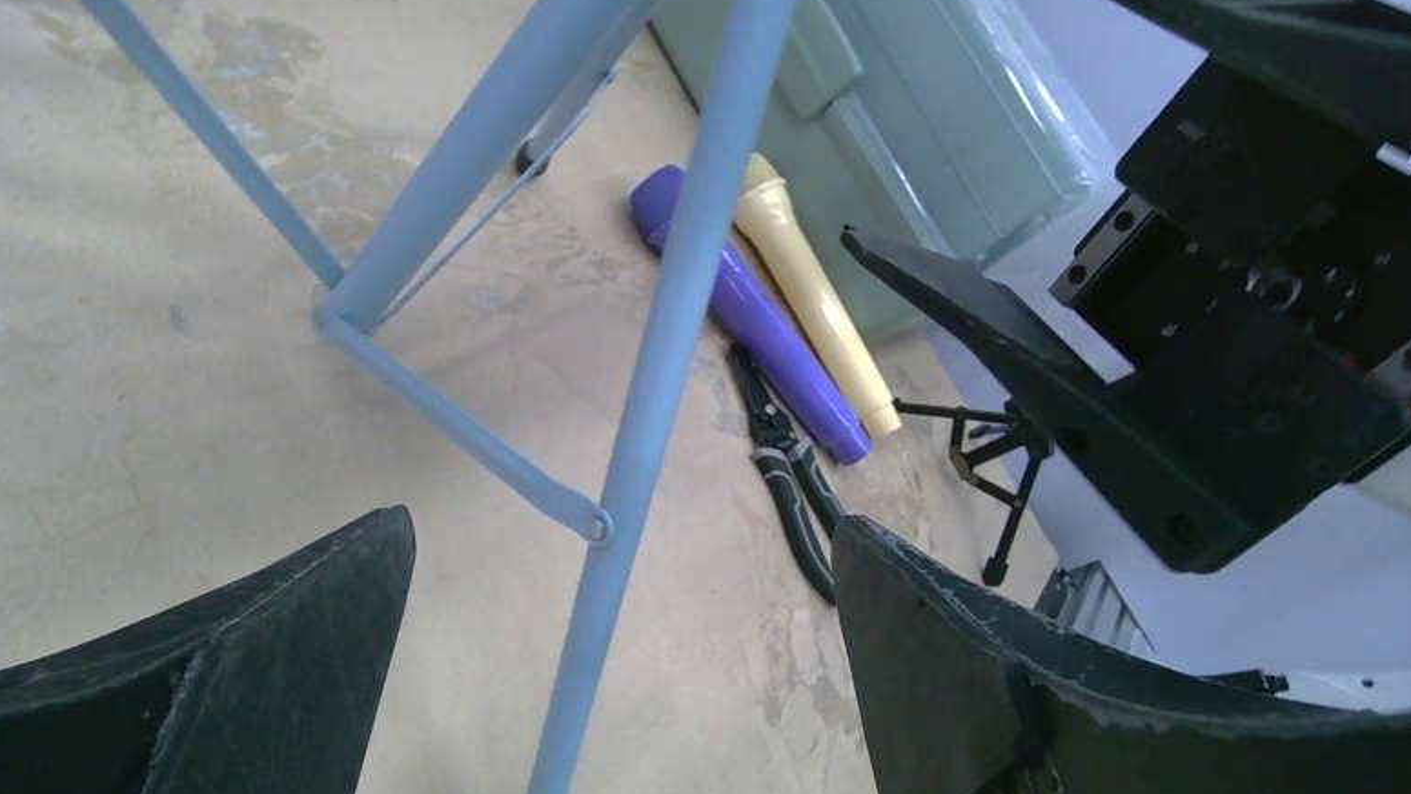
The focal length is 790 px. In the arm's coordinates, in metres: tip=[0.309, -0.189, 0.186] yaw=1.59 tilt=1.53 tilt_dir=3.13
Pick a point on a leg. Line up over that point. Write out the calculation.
Leg: pixel (738, 126)
Spot straight below the gripper: (310, 737)
Offset right in the image ≈ -0.001 m
Offset up in the image ≈ 0.081 m
Image right, in the arm's axes = (cos(yaw), sin(yaw)) = (cos(1.59), sin(1.59)) = (-0.019, 1.000)
Image up, in the arm's axes = (-sin(yaw), cos(yaw)) = (-1.000, -0.019)
Move = offset right * image right + offset up * image up = -0.001 * (-0.019, 1.000) + 0.081 * (-1.000, -0.019) = (-0.081, -0.003) m
Goal = tip + move = (0.309, -0.189) + (-0.081, -0.003) = (0.228, -0.192) m
Length of the move = sqrt((-0.081)^2 + (-0.003)^2) = 0.081 m
Already lined up (within 0.02 m)? 0.081 >= 0.02, so no
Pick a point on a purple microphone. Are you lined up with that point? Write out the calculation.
Purple microphone: pixel (749, 314)
Spot straight below the gripper: (310, 737)
Offset right in the image ≈ 0.195 m
Offset up in the image ≈ 0.290 m
Image right, in the arm's axes = (cos(yaw), sin(yaw)) = (cos(1.59), sin(1.59)) = (-0.019, 1.000)
Image up, in the arm's axes = (-sin(yaw), cos(yaw)) = (-1.000, -0.019)
Move = offset right * image right + offset up * image up = 0.195 * (-0.019, 1.000) + 0.290 * (-1.000, -0.019) = (-0.294, 0.189) m
Goal = tip + move = (0.309, -0.189) + (-0.294, 0.189) = (0.015, 0.000) m
Length of the move = sqrt((-0.294)^2 + 0.189^2) = 0.350 m
Lined up (within 0.02 m)? 0.350 >= 0.02, so no
